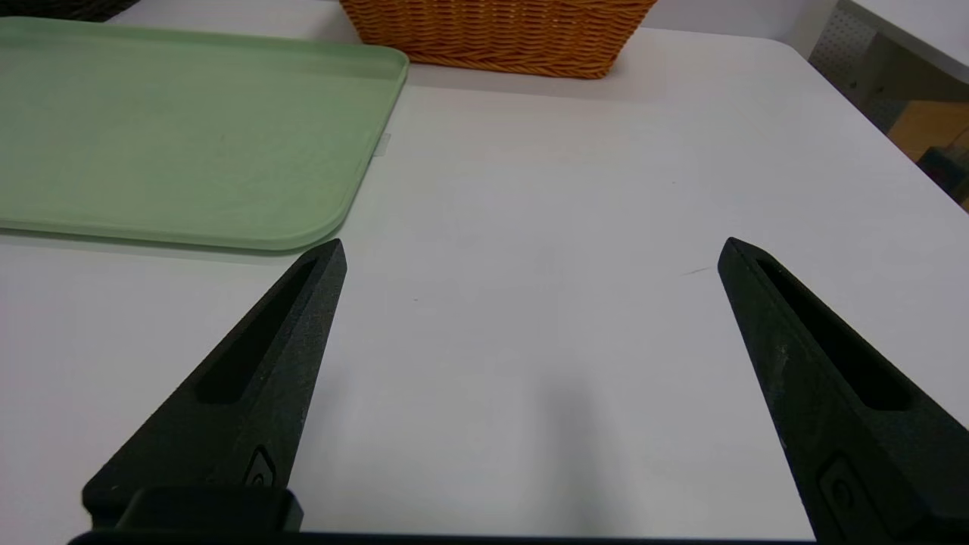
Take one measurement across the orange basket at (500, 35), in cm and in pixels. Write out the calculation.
Physical span ≈ 23.1 cm
Opposite edges: (361, 39), (627, 39)
Span in the image = 627 − 361 = 266 px
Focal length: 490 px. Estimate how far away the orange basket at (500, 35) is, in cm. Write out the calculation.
Depth = focal length × physical span / span in the image = 490 × 23.1 / 266 = 42.6 cm
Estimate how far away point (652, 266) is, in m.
0.27
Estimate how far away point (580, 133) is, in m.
0.37
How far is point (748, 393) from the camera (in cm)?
21.5
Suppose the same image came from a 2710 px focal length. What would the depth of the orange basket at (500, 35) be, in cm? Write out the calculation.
Depth = focal length × physical span / span in the image = 2710 × 23.1 / 266 = 235.3 cm
